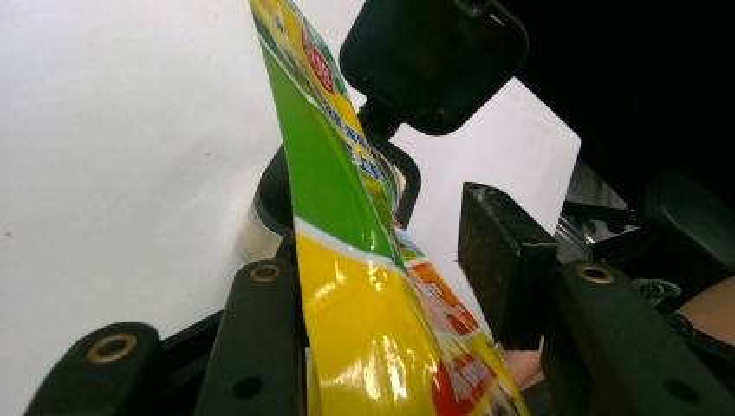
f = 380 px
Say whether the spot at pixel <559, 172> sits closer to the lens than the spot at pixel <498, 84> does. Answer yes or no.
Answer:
no
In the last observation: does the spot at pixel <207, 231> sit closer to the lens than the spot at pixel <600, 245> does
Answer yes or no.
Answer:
yes
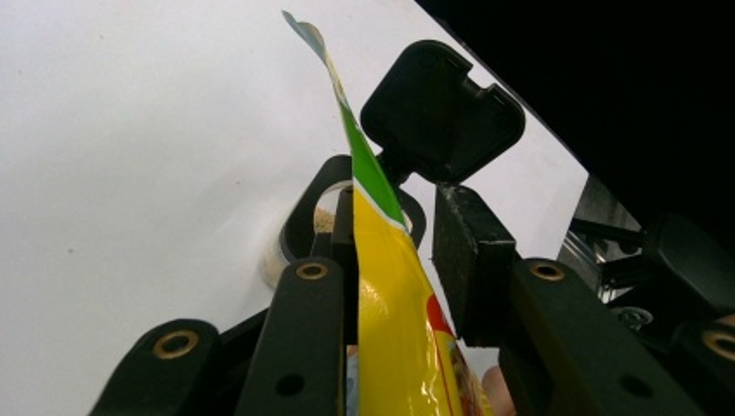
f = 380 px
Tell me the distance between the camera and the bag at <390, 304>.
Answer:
7.9 cm
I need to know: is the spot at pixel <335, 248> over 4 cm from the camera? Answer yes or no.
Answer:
yes
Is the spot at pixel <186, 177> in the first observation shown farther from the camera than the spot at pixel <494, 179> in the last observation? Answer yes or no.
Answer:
no
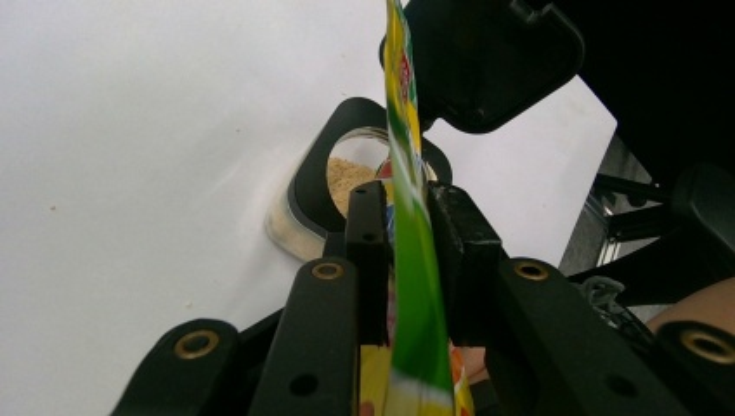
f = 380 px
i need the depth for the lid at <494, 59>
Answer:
16.4 cm
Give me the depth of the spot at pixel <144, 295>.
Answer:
20.4 cm
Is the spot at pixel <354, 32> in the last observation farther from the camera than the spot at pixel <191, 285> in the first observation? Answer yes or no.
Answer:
yes
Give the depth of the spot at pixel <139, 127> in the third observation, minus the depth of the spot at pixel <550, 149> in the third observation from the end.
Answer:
-18.6 cm
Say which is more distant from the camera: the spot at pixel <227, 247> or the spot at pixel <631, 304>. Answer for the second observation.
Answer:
the spot at pixel <631, 304>
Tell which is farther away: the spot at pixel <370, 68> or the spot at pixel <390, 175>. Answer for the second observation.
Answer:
the spot at pixel <370, 68>
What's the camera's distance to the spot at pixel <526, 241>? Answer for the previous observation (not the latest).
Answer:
37.7 cm
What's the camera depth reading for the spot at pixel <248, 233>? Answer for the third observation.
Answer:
23.5 cm
